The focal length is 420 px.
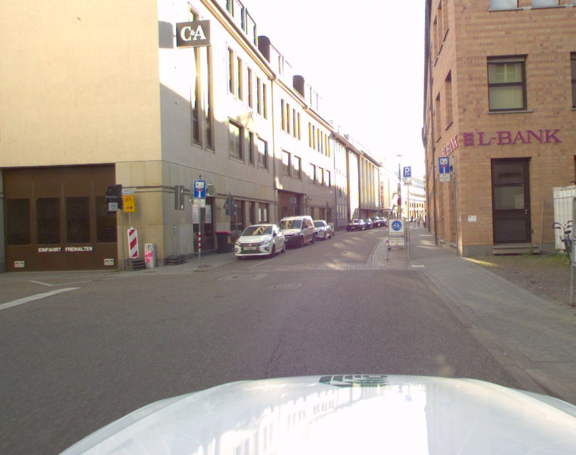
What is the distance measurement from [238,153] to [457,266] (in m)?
16.4

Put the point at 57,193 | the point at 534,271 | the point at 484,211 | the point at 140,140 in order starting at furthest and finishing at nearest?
the point at 57,193
the point at 140,140
the point at 484,211
the point at 534,271

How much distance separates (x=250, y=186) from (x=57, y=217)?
11113 millimetres

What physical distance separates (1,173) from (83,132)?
3.92 meters

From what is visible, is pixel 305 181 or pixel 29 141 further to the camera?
pixel 305 181

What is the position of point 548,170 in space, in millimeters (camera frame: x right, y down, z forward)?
(9498, -2027, 13917)

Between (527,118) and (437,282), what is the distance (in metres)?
8.66

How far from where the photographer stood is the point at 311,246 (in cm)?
2325

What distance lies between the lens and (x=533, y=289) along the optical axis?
7838mm

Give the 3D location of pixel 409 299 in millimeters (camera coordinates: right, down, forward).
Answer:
(2307, 1330, 7629)

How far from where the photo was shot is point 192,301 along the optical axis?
8553mm

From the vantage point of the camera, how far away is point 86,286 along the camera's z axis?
12.1 meters

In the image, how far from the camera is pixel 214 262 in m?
17.6

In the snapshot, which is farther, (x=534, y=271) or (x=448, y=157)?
(x=448, y=157)

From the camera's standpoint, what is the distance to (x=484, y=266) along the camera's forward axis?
1171 cm

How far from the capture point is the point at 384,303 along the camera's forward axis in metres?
7.29

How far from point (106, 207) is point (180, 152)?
12.0 ft

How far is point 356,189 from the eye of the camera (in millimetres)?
63671

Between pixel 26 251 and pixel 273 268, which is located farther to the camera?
pixel 26 251

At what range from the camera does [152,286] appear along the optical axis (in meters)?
11.1

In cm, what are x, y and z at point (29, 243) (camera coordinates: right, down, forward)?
(-1095, 64, 1998)

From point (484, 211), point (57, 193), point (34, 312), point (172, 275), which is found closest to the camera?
point (34, 312)

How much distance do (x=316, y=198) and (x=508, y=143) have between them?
29236 millimetres
